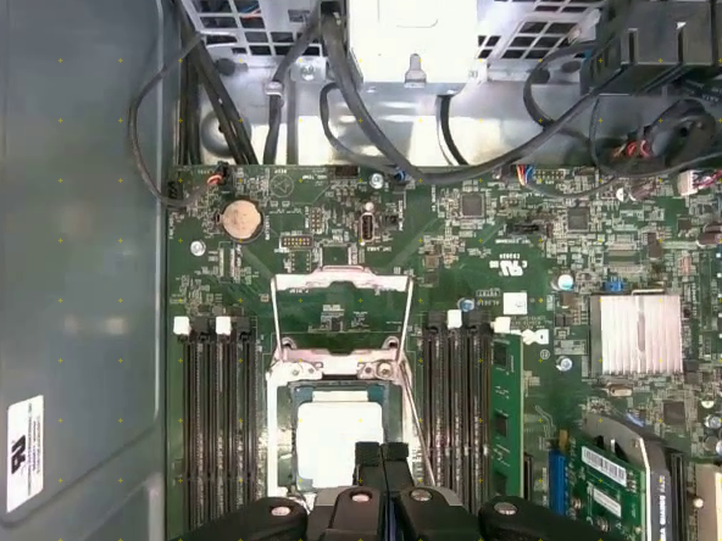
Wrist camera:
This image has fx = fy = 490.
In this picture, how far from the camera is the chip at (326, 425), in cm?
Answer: The depth is 24.3 cm.
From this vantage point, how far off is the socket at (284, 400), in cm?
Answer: Estimated at 24.8 cm.
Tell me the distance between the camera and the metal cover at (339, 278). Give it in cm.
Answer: Somewhere near 25.2 cm.
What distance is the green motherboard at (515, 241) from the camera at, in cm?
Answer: The green motherboard at (515, 241) sits about 26.2 cm away.
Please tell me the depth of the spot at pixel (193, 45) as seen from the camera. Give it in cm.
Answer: The depth is 24.4 cm.
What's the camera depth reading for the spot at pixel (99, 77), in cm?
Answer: It's 18.5 cm away.
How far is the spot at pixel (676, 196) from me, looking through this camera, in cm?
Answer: Estimated at 26.8 cm.
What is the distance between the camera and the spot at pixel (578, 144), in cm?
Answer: It's 27.7 cm away.
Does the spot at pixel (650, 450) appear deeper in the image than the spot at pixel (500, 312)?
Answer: No
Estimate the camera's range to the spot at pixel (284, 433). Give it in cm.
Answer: I'd say 24.7 cm.
